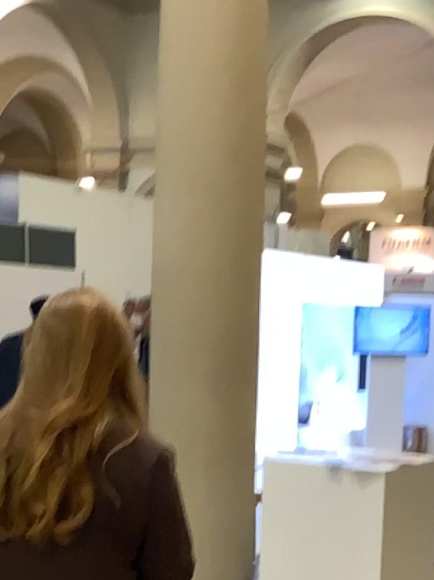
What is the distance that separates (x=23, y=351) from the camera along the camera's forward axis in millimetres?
2393

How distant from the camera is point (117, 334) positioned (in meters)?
2.38

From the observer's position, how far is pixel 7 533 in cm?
228

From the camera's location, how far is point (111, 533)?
88.2 inches

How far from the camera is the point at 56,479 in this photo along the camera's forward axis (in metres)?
2.23

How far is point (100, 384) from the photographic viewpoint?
2.33 m
